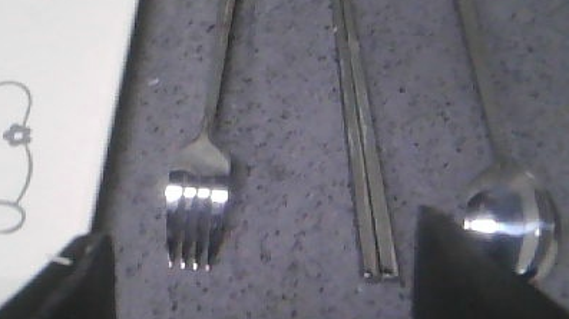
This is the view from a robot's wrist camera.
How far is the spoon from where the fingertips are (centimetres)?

19.6cm.

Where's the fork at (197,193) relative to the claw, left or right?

Left.

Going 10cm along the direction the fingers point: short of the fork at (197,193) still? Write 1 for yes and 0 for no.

1

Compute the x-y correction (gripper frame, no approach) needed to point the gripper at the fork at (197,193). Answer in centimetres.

Left: 2.8cm / down: 6.9cm.

